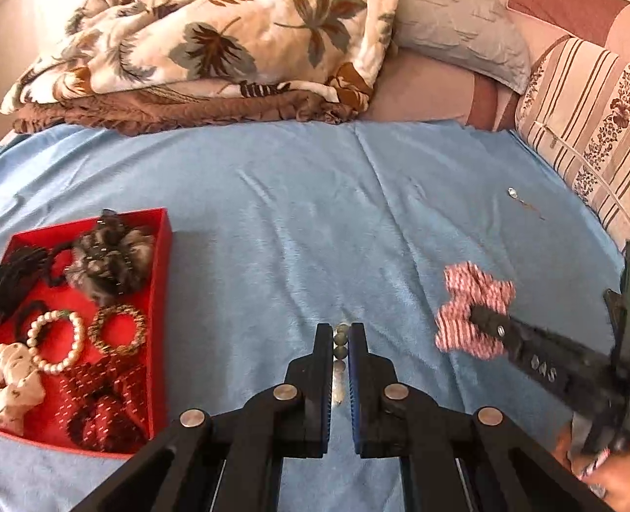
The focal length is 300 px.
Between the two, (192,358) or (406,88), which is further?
(406,88)

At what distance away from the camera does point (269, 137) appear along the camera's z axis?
1.451 ft

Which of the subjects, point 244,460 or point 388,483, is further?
point 388,483

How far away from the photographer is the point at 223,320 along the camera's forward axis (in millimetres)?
245

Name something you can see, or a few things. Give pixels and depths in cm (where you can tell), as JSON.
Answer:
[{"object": "leaf-print blanket", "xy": [226, 23], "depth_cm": 34.5}, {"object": "blue cloth", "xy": [295, 220], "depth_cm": 32.9}, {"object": "thin chain", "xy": [514, 195]}, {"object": "red tray", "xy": [159, 279], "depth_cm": 23.5}, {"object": "pearl bead bracelet", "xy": [341, 341]}]

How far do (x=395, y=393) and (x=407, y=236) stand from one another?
27.4cm

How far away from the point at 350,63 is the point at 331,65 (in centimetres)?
3.2

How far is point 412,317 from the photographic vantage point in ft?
0.86

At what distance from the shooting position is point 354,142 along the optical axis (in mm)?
451

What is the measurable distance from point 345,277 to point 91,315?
247mm

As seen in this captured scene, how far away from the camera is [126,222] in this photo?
264mm

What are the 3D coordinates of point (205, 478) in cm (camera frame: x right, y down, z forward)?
(-2.8, 5.4, 5.6)

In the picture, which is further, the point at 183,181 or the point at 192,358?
the point at 183,181

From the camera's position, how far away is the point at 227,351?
0.744 ft

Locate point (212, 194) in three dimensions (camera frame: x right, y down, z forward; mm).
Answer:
(-125, -74, 345)

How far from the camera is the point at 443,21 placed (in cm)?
39.7

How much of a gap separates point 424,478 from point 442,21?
0.63 metres

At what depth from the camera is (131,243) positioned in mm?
239
